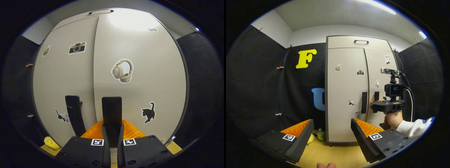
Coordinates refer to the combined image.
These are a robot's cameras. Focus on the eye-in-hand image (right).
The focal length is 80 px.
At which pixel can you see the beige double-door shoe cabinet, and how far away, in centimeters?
(345, 93), 45.1 centimeters

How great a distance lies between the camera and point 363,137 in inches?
2.73

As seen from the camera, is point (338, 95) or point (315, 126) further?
point (315, 126)

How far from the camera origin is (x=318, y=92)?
2.765 ft

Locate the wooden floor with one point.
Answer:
(333, 154)

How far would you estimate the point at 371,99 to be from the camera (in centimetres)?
43.7

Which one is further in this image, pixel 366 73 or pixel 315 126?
pixel 315 126

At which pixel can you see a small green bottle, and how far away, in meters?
[320, 135], 0.499 meters

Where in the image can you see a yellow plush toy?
(310, 138)

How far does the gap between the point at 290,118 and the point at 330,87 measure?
91.1 cm

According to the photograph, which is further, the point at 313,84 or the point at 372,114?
the point at 313,84

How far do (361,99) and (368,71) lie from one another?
8.23 inches

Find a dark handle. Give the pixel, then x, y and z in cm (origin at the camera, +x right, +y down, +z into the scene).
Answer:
(361, 41), at (19.6, -38.0, 47.4)

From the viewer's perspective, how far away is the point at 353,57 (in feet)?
1.518

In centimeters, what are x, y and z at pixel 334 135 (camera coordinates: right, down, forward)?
(-1.2, 43.2, 43.6)

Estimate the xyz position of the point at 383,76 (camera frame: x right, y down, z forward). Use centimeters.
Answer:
(31.1, -6.0, 44.4)

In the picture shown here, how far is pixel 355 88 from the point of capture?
0.449 meters

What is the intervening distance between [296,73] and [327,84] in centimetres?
65.6

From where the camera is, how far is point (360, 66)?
0.456 meters

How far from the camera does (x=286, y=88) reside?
0.841 metres

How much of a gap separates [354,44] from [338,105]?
1.644 ft

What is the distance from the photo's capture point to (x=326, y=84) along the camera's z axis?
1.512 feet
